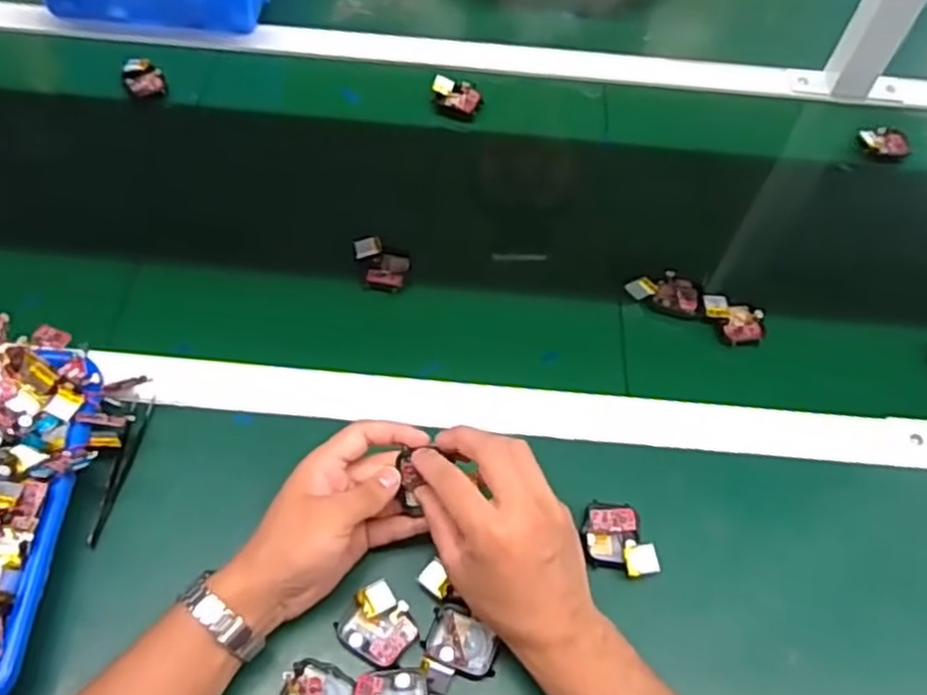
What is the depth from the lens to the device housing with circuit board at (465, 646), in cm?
45.9
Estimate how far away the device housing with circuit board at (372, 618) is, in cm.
45.9
